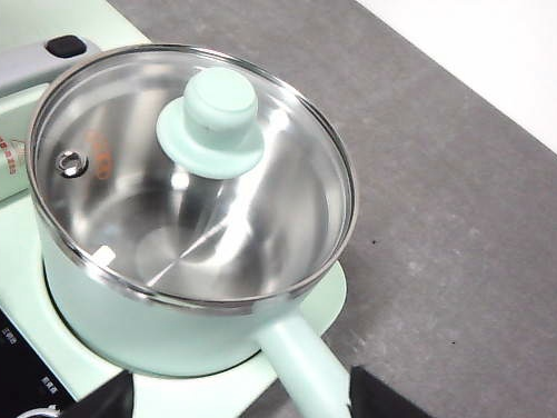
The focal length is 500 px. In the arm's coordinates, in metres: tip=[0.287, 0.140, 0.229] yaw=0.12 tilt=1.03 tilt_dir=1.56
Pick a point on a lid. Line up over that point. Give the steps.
Lid: pixel (209, 112)
Going straight down, the gripper lands: below the image
Error right in the image ≈ -0.012 m
Error up in the image ≈ 0.119 m
Image right, in the arm's axes = (cos(yaw), sin(yaw)) = (cos(0.12), sin(0.12)) = (0.993, 0.120)
Image up, in the arm's axes = (-sin(yaw), cos(yaw)) = (-0.120, 0.993)
Move = error right × image right + error up × image up = -0.012 × (0.993, 0.120) + 0.119 × (-0.120, 0.993) = (-0.026, 0.117) m
New position = tip + move = (0.287, 0.140) + (-0.026, 0.117) = (0.261, 0.257) m
Length of the move = √((-0.026)² + 0.117²) = 0.120 m
Lined up to begin with (within 0.02 m)? 0.120 ≥ 0.02, so no
